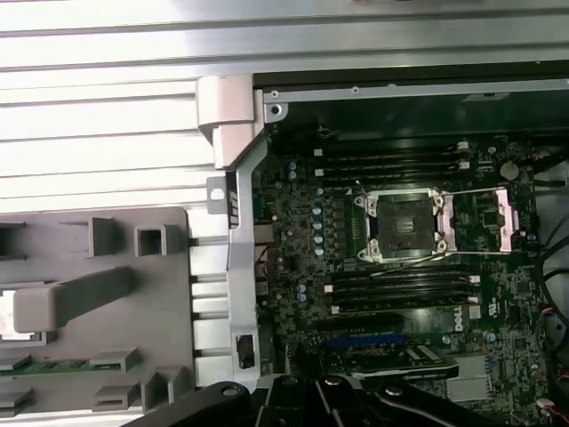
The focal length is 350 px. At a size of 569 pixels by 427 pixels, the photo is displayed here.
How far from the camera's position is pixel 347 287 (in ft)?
1.18

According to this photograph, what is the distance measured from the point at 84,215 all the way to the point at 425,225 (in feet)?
1.18

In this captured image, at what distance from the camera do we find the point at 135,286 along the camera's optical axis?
0.37m

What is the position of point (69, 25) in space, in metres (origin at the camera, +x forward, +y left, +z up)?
(0.383, 0.235, 0.212)

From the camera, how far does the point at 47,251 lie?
0.37m

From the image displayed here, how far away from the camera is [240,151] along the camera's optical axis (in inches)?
8.49

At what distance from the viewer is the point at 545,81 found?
219 millimetres

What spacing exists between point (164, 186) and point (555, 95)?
347mm

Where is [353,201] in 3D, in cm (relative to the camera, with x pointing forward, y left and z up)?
(36.5, -7.2, 1.7)

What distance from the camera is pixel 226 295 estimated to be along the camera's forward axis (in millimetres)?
380

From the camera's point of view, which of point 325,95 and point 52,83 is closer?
point 325,95

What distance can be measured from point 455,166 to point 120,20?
0.39m

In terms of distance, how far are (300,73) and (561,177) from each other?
35.0cm

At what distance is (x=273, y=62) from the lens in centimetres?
38.6

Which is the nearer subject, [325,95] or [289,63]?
[325,95]

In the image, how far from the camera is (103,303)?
318 mm

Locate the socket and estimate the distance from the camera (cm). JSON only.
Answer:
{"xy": [405, 222], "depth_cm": 36.2}
